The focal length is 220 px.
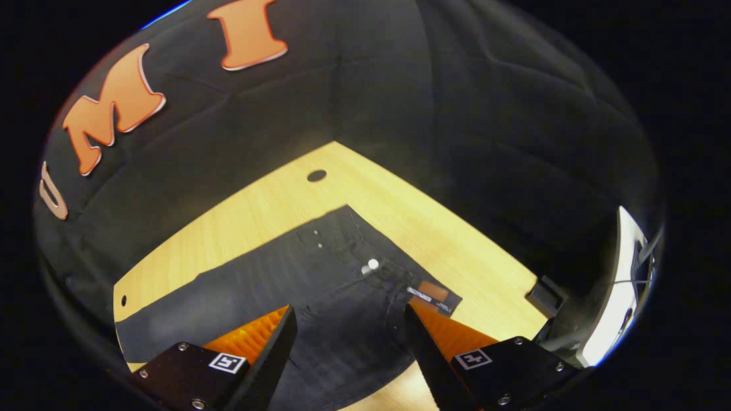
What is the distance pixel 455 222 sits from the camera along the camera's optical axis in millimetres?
391

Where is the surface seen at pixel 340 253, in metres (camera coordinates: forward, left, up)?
(0.359, 0.043, -0.096)

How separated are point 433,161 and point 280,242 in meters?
0.745

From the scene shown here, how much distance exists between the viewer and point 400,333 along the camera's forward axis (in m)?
0.236

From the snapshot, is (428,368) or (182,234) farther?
(182,234)

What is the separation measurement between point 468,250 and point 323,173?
42.6cm

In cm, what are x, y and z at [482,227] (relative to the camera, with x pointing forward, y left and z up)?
(96.7, -60.3, -11.5)

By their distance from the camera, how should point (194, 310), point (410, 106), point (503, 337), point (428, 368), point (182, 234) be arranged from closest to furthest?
point (428, 368) < point (503, 337) < point (194, 310) < point (182, 234) < point (410, 106)

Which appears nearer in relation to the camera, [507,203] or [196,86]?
[196,86]

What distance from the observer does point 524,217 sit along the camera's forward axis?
75.3 cm

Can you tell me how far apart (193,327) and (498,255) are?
61.9cm

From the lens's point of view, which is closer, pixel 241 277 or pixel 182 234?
pixel 241 277

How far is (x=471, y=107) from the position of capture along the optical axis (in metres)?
0.614

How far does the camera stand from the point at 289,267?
13.69 inches

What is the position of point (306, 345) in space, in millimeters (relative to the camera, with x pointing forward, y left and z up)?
(232, 80, -225)

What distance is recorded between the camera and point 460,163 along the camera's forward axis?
82.0 cm

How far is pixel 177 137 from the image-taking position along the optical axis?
0.349 metres

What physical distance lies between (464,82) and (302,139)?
0.600 metres

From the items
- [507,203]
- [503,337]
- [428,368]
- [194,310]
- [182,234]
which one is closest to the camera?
[428,368]

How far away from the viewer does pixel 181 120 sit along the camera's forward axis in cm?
33.3

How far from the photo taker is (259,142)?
534mm

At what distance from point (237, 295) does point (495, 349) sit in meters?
0.405

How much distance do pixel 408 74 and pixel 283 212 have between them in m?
0.654
